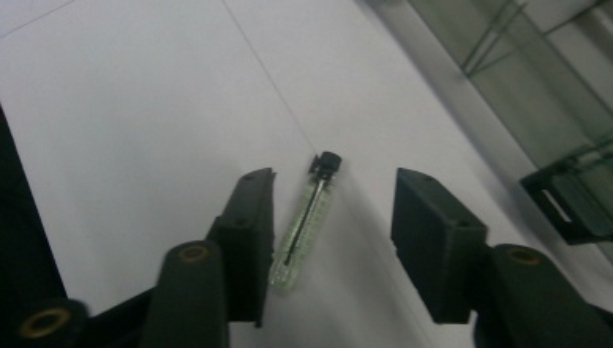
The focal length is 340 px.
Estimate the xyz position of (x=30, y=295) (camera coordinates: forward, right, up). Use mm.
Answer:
(182, -150, -66)

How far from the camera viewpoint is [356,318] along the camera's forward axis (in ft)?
0.40

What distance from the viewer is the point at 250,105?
0.14 meters

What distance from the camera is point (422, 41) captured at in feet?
0.48

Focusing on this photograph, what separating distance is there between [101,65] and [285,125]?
8.8cm

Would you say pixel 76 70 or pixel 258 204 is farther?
pixel 76 70

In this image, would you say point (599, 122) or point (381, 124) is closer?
point (599, 122)

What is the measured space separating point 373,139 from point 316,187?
30mm

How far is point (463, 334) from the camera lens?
11.8cm

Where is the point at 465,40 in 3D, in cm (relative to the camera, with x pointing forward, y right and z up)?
(12.7, 5.8, 4.9)

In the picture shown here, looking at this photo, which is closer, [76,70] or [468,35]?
[468,35]

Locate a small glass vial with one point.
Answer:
[308, 220]

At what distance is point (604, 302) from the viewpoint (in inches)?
4.64

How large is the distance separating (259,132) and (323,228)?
46 mm

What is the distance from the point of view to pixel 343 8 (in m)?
0.15

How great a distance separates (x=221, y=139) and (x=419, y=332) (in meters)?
0.10

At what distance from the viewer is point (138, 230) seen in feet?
0.44

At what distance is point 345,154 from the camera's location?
0.14m
